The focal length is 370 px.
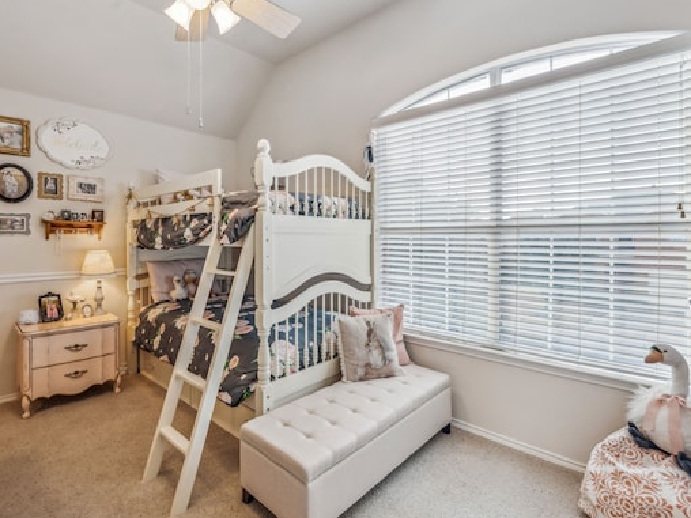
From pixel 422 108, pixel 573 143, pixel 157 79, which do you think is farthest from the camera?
pixel 157 79

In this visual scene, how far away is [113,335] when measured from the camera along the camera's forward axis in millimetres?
2956

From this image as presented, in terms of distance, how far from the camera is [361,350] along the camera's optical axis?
2359 mm

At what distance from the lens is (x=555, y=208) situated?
2.22 meters

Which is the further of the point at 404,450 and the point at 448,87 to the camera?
the point at 448,87

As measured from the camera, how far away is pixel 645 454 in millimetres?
1702

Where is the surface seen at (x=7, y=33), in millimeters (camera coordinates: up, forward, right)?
(1621, 2449, -2428)

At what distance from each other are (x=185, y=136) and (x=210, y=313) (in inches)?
84.5

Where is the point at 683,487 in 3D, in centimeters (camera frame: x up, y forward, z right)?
(-89, 153, 132)

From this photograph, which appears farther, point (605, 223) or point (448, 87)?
point (448, 87)

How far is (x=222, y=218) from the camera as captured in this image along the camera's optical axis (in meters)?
2.30

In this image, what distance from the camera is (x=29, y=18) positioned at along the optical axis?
2.44 m

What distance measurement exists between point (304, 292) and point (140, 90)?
2.62 m

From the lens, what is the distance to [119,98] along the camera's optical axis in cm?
322

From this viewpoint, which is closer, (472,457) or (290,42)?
(472,457)

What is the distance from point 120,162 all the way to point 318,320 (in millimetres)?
2536

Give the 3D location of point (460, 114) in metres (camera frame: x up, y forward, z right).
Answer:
(1.00, 2.55, 0.78)

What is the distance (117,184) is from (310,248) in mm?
2313

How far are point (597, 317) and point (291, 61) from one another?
3.35 metres

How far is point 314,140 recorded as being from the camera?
3.43 metres

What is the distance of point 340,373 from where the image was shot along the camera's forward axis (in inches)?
99.1

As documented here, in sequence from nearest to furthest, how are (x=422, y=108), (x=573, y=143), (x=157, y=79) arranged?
(x=573, y=143) < (x=422, y=108) < (x=157, y=79)

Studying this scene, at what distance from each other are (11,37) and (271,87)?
2127 mm
